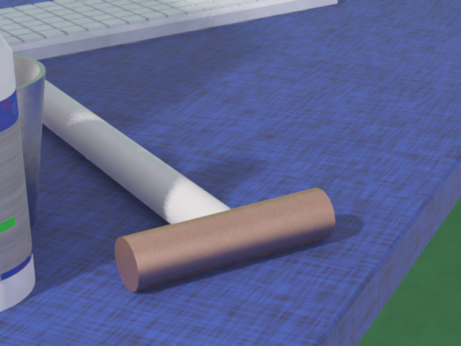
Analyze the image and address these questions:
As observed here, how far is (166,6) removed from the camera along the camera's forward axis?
0.978 metres

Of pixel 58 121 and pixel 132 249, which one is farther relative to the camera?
pixel 58 121

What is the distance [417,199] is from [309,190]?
0.083m

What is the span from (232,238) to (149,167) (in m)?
0.091

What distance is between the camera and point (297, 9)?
101.5 centimetres

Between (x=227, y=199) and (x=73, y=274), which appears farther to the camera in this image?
(x=227, y=199)

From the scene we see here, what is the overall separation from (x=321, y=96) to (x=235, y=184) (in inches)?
6.70

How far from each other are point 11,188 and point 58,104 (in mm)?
217

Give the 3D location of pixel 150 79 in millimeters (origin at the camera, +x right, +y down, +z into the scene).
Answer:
(-60, -71, 836)

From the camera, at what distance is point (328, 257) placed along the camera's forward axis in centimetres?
55.3

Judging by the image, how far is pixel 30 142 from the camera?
56.8 centimetres

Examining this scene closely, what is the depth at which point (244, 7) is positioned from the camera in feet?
3.228

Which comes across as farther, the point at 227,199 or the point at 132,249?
the point at 227,199

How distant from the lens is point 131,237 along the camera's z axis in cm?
51.8

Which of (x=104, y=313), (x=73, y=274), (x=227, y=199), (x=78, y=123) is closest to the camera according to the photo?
(x=104, y=313)

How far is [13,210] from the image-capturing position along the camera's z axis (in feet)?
1.647

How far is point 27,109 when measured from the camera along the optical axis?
1.827ft

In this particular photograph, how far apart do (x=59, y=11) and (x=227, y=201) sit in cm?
41.3

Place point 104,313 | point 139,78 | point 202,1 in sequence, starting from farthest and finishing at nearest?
point 202,1, point 139,78, point 104,313

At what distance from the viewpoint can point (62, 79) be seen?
0.842 meters

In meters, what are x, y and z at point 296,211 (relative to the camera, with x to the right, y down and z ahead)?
(0.033, 0.019, 0.551)

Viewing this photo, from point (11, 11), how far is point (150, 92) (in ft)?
0.756

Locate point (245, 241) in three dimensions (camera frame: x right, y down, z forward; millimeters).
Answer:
(7, 33, 536)
